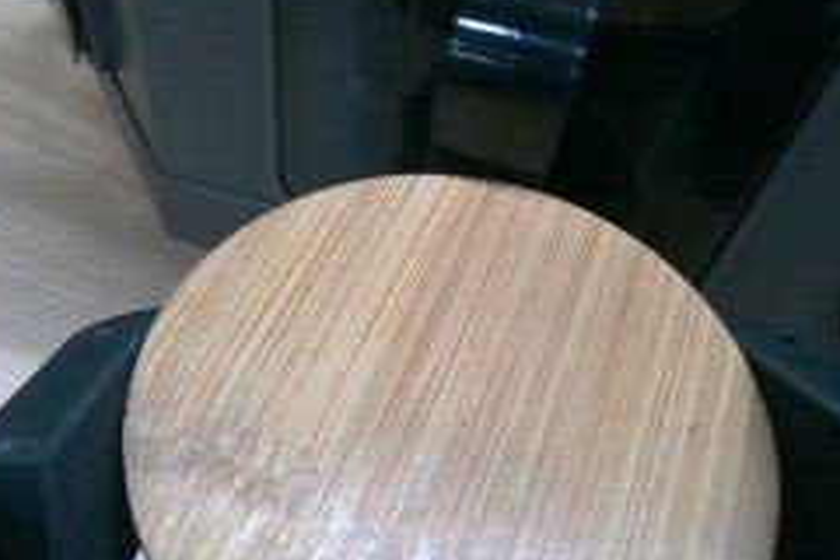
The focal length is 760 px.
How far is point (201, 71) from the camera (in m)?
0.141
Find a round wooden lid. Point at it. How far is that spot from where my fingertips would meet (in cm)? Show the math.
Where the fingertips would meet: pixel (418, 358), depth ≈ 11.2 cm
Round wooden lid: pixel (449, 456), depth ≈ 6.6 cm
Ahead = object depth − fingertip depth = 6.6 − 11.2 = -4.6 cm
Right of the fingertips ≈ -0.1 cm
Down from the fingertips ≈ 0.6 cm
Total distance = √(ahead² + right² + down²) = √((-4.6)² + (-0.1)² + 0.6²) = 4.6 cm
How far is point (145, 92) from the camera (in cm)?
15.3
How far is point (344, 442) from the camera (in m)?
0.066
